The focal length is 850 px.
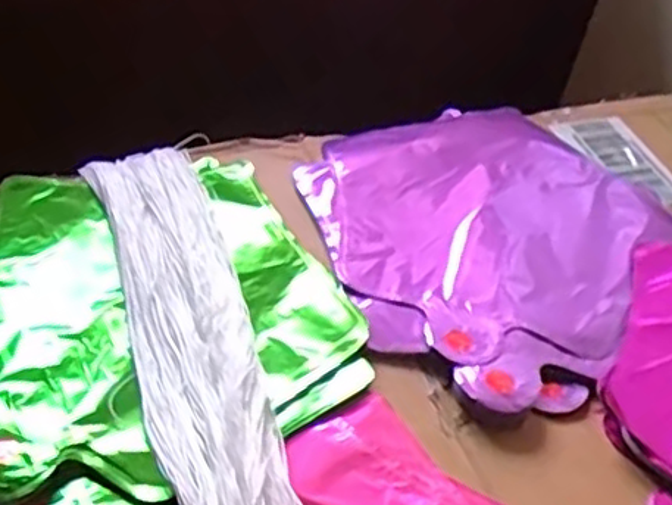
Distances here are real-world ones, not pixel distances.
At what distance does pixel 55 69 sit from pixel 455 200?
22.21 inches

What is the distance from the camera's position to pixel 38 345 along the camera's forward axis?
1.535 ft

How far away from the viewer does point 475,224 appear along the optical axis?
1.927 ft

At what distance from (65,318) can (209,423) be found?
0.118 m

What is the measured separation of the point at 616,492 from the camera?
46.1 cm

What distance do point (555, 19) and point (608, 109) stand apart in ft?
1.960

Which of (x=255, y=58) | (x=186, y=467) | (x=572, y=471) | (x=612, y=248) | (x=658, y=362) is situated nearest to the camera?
(x=186, y=467)

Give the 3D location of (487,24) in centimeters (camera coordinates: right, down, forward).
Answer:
(21.1, -32.3, 124.7)

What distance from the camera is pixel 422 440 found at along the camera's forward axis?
461 millimetres

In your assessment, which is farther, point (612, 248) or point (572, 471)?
point (612, 248)

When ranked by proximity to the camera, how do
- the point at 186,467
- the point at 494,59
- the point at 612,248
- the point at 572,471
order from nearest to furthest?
the point at 186,467 → the point at 572,471 → the point at 612,248 → the point at 494,59

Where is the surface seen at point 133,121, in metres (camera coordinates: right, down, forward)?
(-0.262, -0.170, 1.083)

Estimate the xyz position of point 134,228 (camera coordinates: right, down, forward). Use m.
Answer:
(-0.128, -0.015, 0.532)

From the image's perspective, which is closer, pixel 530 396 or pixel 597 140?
pixel 530 396

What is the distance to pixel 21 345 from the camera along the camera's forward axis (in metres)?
0.465

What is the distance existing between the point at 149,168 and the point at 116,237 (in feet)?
0.258

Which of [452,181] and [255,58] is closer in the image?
[452,181]

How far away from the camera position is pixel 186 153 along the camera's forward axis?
621 mm

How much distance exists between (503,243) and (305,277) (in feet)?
0.453

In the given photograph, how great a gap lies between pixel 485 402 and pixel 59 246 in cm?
27.4

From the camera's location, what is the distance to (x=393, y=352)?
500mm

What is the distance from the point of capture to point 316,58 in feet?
3.774

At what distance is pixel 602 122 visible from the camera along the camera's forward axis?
0.716 metres
